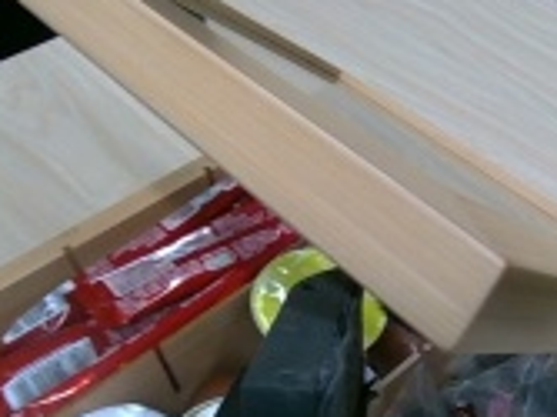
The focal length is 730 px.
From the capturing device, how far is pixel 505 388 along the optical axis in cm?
25.1

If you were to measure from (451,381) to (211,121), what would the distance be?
0.198 metres

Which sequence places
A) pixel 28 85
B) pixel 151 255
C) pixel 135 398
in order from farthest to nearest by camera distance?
pixel 28 85
pixel 151 255
pixel 135 398

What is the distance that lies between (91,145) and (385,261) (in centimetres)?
43.7

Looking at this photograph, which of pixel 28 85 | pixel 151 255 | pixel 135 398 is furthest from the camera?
pixel 28 85

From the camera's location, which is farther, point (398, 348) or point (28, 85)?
point (28, 85)

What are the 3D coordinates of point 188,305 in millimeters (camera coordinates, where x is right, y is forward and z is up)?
(-33, 292, -38)

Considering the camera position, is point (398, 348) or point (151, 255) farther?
point (151, 255)

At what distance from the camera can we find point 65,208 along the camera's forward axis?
17.90 inches

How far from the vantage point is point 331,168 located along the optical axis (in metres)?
0.082

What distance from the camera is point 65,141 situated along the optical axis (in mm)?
498

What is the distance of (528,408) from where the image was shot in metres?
0.258

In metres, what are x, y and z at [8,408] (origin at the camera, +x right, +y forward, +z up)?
(-0.093, 0.275, -0.072)

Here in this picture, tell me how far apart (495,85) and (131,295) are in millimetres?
306

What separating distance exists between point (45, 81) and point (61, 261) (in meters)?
0.257

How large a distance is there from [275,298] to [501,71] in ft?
0.974

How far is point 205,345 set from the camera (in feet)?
0.965

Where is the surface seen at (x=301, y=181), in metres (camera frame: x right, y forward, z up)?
(0.003, 0.085, 0.003)

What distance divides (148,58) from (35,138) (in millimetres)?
419

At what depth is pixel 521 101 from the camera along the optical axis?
1.552ft

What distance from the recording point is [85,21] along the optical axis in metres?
0.121

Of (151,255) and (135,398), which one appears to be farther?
(151,255)

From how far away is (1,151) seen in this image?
498mm
